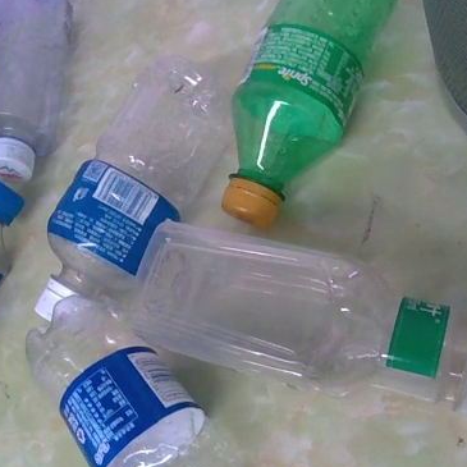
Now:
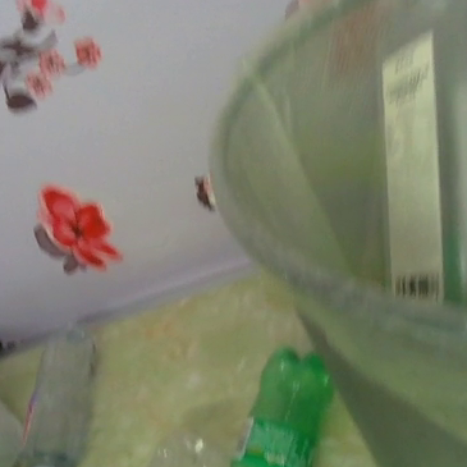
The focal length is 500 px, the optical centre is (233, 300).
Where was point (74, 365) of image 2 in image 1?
[45, 22]
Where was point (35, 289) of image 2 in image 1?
out of view
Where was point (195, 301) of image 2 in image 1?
out of view
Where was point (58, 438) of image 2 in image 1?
[20, 101]
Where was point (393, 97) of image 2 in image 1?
out of view
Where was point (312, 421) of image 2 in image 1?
[357, 31]
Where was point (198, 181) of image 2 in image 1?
out of view
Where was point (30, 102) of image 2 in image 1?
out of view
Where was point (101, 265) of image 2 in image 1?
out of view
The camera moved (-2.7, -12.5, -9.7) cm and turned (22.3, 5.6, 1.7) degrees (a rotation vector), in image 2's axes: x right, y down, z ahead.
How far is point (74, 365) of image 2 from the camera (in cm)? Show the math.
In image 1: (45, 22)
Lens distortion: small
Corrected for the turn = (45, 22) rotated by (-22.3, -5.6, -1.7) degrees = (9, 240)
Disparity in y = 240 - 365 = -125 px
Pixels from centre = 240 - 300 = -60 px
Depth = (focal length × move down - pixels from centre × move ahead) / disparity = (500 × (-12.5) - (-60) × (-9.7)) / (-125) = (-6250 - 582) / (-125) = -6832 / (-125) = 54.7 cm
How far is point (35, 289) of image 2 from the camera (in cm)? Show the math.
In image 1: out of view, so can't triangulate
Depth by eye ≈ 59.9 cm
